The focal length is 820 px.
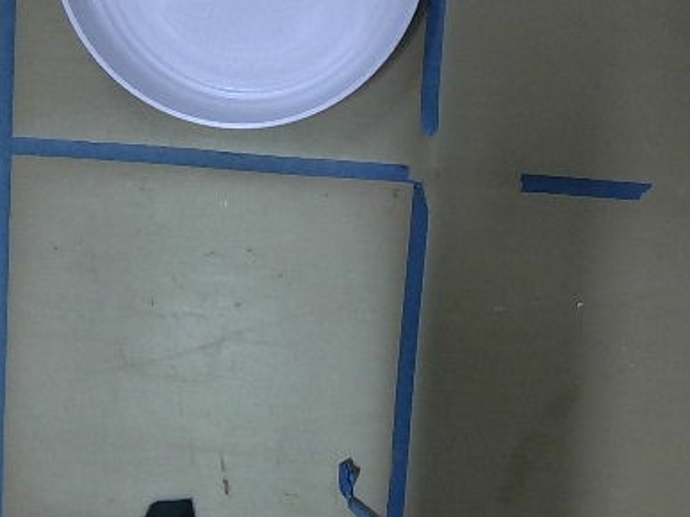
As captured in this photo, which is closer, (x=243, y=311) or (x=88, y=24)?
(x=88, y=24)

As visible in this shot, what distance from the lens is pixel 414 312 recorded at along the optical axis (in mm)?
481

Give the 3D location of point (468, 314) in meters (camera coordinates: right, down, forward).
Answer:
(0.072, 0.033, 0.480)

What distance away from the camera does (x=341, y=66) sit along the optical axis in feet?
1.483

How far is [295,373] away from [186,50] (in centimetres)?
19.6

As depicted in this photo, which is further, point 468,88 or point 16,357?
point 16,357

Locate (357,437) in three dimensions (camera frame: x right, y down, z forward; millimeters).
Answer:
(8, 106, 497)

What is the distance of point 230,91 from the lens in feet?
1.515

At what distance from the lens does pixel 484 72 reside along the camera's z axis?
45.4 cm

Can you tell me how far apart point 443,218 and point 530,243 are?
2.06 inches

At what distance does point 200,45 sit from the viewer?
0.460 meters

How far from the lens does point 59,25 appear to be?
0.465m

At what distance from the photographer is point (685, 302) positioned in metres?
0.470

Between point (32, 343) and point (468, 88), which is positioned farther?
point (32, 343)

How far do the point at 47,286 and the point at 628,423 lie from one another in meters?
0.350

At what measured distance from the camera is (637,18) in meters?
0.443

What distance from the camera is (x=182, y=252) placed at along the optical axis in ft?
1.586

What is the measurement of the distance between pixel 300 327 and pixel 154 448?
115 millimetres

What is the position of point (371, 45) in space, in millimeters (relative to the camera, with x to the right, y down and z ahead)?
(15, -117, 447)

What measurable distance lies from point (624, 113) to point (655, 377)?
0.156m

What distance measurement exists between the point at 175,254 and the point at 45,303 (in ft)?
0.271
